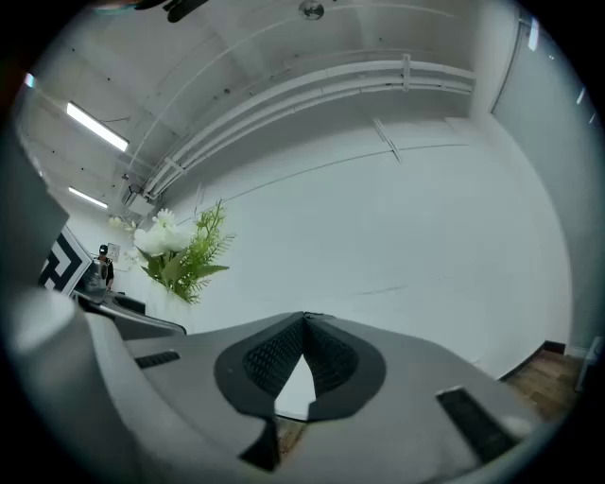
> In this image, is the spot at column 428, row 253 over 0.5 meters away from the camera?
yep
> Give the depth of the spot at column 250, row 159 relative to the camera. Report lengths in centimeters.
approx. 188.9 centimeters
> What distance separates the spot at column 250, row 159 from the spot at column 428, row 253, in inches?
approx. 92.9 inches
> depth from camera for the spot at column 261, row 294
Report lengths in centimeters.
approx. 116.7 centimeters
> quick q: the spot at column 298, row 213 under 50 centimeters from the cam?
nope
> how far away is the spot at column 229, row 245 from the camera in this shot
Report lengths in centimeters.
approx. 148.2 centimeters
